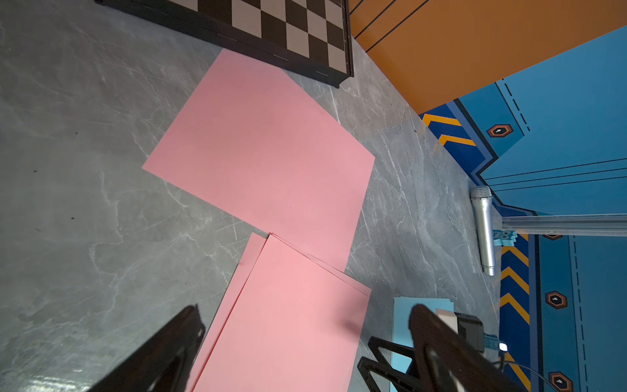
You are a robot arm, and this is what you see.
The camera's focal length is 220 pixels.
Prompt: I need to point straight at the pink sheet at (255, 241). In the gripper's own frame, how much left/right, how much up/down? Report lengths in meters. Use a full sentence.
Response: To line the gripper up with the pink sheet at (255, 241) in its own frame, it should move 0.064 meters to the left and 0.088 meters down.

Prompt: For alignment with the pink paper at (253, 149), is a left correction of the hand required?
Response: Yes.

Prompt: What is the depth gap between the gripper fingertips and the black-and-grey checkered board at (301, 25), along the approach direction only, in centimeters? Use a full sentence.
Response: The approach depth from the fingertips to the black-and-grey checkered board at (301, 25) is about 30.8 centimeters.

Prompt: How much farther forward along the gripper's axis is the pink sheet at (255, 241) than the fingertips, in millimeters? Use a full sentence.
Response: Along the gripper's pointing direction, the pink sheet at (255, 241) lies ahead of the fingertips by 158 millimeters.

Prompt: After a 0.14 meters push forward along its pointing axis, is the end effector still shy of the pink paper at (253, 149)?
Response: Yes.

